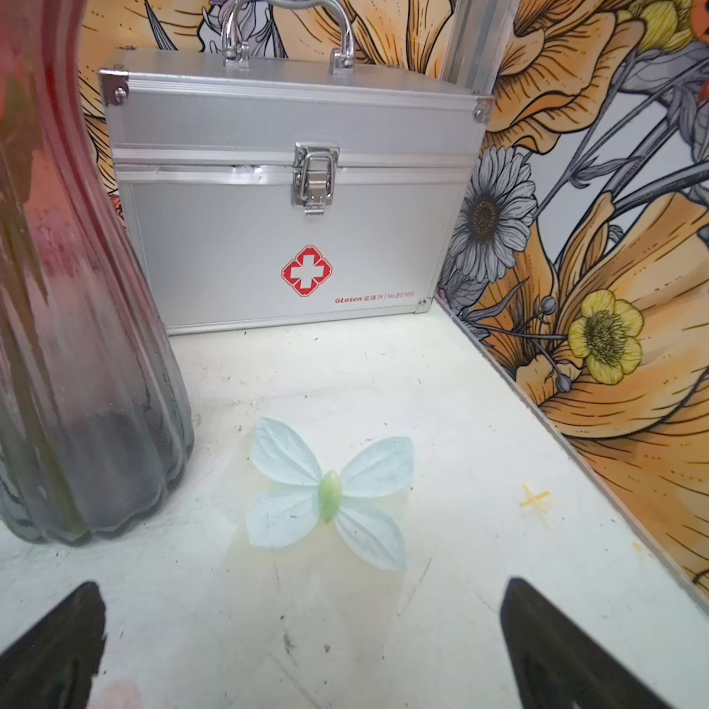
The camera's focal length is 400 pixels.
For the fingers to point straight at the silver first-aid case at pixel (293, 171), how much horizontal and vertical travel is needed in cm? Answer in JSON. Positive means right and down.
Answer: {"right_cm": -0.7, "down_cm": -8.1}
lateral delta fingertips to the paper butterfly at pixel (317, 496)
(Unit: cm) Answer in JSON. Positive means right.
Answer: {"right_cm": 0.8}
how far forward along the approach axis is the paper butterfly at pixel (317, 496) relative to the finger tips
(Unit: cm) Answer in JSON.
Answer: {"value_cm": 11.1}
